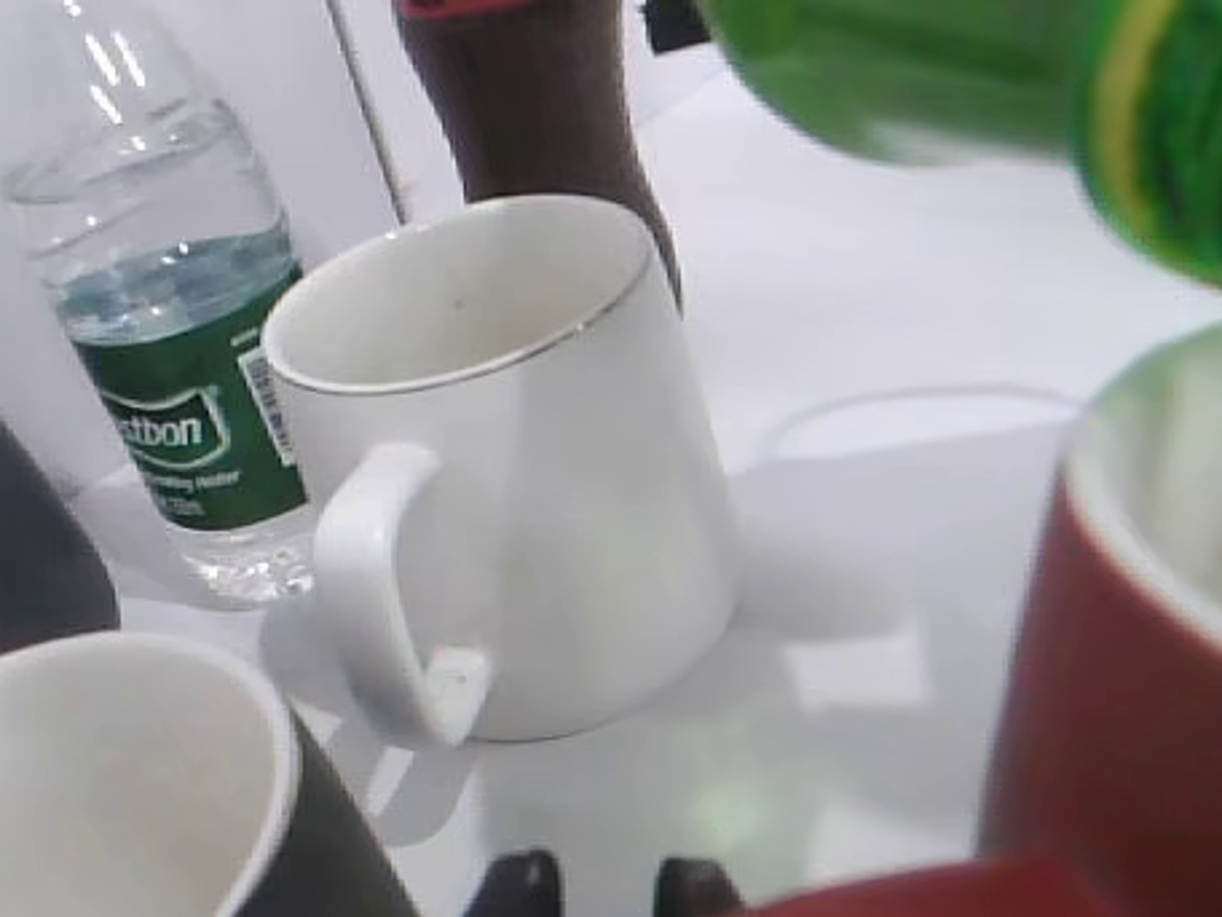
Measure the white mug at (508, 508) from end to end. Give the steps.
Real size ≈ 12.0 cm
Edge pixels: (430, 223), (570, 732)
Apparent size = √((570 − 430)² + (732 − 223)²) = 528 px
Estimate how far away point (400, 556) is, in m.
0.24
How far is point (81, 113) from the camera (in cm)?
29.3
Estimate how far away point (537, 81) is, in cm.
34.6
